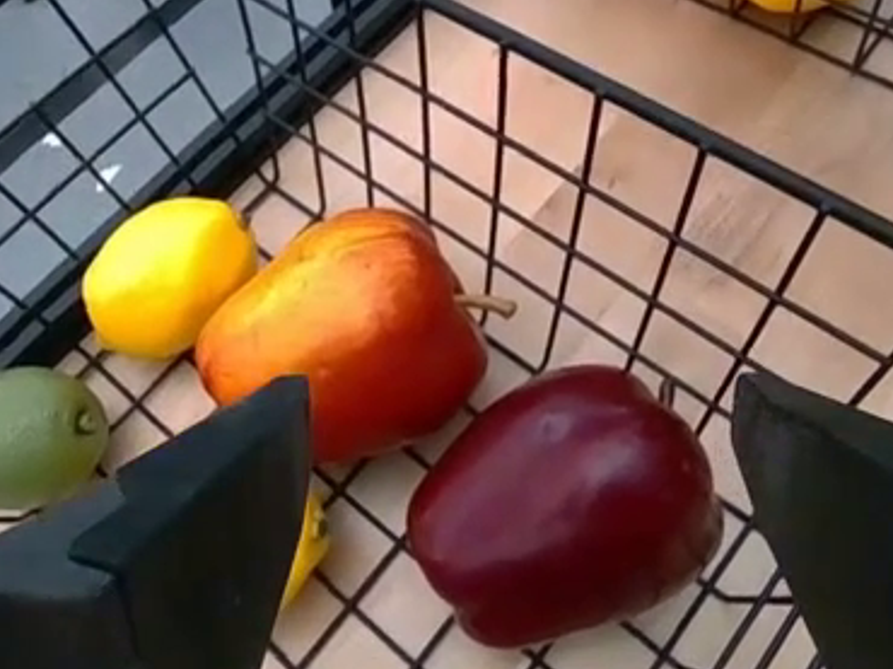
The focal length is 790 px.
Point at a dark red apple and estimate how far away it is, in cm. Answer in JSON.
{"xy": [565, 513], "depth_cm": 19.6}
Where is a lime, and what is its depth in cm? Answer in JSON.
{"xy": [18, 438], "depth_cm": 25.2}
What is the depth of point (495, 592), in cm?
19.9
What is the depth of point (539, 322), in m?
0.288
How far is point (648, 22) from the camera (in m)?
0.352
